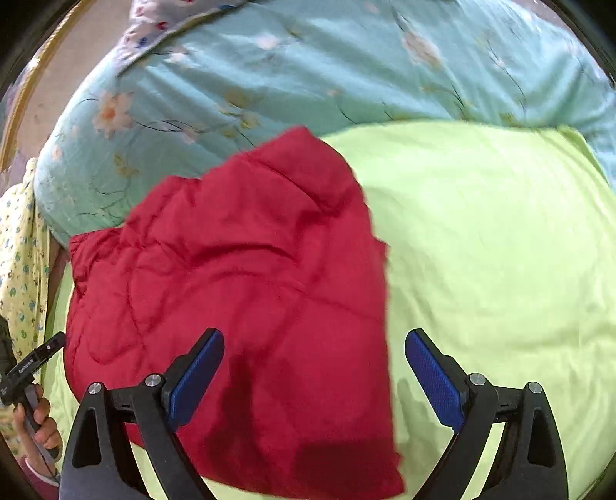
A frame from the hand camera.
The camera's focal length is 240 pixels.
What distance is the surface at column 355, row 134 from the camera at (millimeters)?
Approximately 317 mm.
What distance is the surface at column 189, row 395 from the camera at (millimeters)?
Approximately 69 mm.
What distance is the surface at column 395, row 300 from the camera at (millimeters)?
Approximately 196 mm.
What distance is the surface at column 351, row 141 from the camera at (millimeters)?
Approximately 314 mm.
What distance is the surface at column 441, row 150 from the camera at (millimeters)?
Approximately 268 mm.
